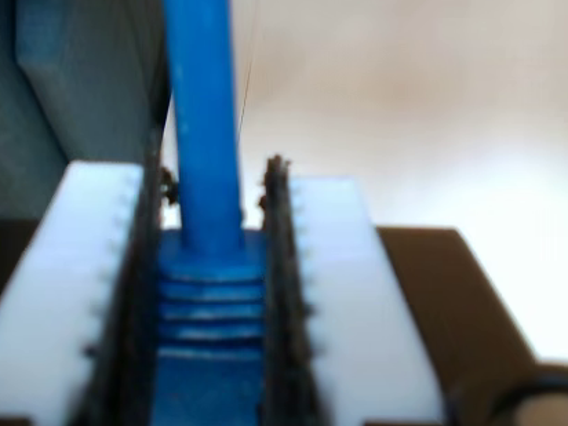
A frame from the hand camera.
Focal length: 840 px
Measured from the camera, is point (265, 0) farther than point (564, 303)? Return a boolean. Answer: true
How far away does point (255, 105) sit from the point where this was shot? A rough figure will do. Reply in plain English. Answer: The camera sees point (255, 105) at a depth of 189cm.
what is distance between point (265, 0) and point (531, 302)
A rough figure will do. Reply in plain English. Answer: A straight line from point (265, 0) to point (531, 302) would be 93cm long.
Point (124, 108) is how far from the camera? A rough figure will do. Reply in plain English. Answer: Point (124, 108) is at a depth of 157cm.
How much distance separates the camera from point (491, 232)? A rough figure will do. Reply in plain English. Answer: Relative to the camera, point (491, 232) sits at a depth of 172cm.
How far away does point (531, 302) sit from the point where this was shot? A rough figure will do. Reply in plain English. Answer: The estimated depth of point (531, 302) from the camera is 166cm.
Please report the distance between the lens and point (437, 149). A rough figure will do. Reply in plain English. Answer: The scene depth at point (437, 149) is 181cm.
